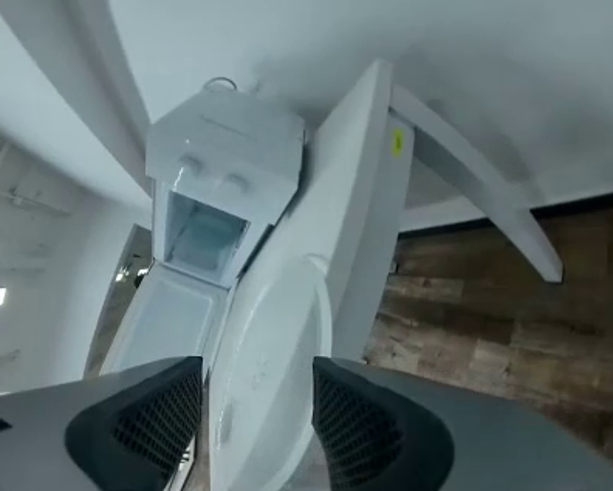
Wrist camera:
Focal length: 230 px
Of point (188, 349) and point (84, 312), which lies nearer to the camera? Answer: point (188, 349)
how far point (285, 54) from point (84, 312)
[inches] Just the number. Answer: 152.2
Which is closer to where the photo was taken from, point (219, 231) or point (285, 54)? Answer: point (285, 54)
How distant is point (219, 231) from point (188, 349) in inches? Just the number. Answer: 15.0
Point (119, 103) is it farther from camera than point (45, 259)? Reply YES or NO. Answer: NO
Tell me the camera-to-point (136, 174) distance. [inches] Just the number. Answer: 40.7
